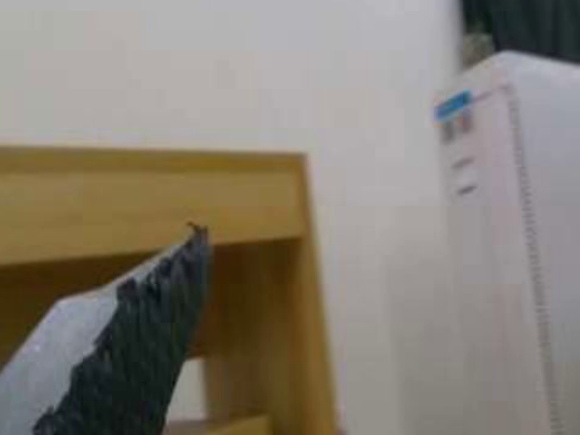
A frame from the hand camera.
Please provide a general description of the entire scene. A piece of light brown wooden furniture stands against a pale wall on the left, and a tall white object bearing a small blue label stands on the right. A grey, pointed gripper finger with a dark, ridged surface extends into the view from the lower left.
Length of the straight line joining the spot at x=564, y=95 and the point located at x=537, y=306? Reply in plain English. The distance is about 0.51 m.
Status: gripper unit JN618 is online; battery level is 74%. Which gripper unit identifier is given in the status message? The gripper unit identifier is JN618.
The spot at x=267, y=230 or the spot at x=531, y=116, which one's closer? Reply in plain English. The spot at x=267, y=230, it seems.
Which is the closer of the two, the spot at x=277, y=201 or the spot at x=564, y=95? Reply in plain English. The spot at x=277, y=201 is nearer the lens.
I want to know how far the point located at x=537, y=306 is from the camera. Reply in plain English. That's 1.45 m.
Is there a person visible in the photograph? No, no person is visible.
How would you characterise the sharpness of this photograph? It is rather blurry.
